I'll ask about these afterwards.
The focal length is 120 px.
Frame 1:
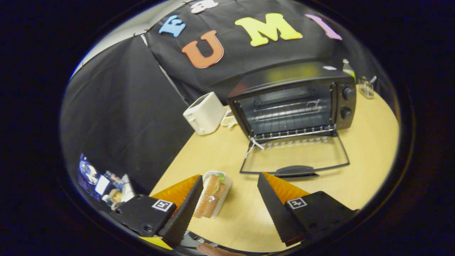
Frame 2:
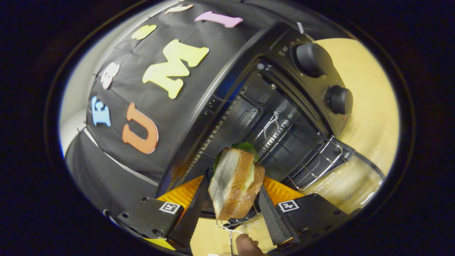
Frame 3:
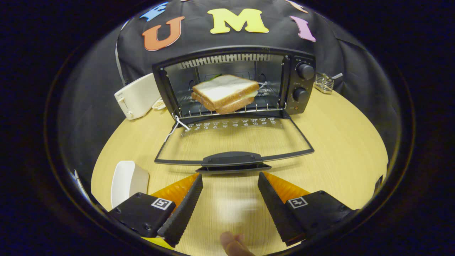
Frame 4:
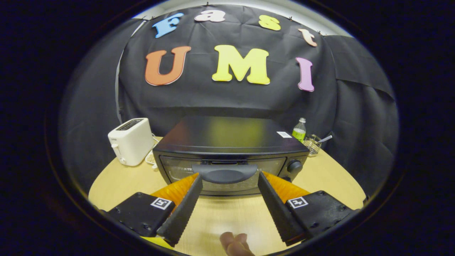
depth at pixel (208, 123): 0.301 meters
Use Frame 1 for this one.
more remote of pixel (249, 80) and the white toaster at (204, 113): The white toaster at (204, 113)
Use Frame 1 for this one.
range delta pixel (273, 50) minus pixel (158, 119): -0.318 meters
